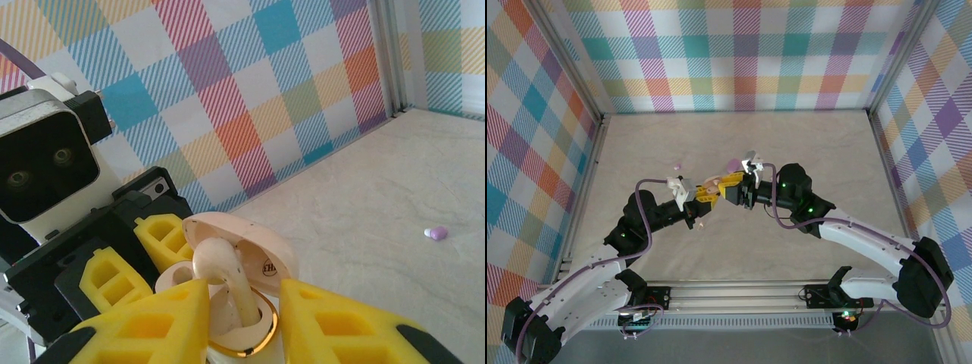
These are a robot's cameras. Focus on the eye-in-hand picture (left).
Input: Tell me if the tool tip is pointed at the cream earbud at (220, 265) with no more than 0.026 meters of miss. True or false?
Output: True.
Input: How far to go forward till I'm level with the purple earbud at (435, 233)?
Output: Close to 26.5 centimeters.
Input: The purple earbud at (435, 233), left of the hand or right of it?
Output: Right, I think.
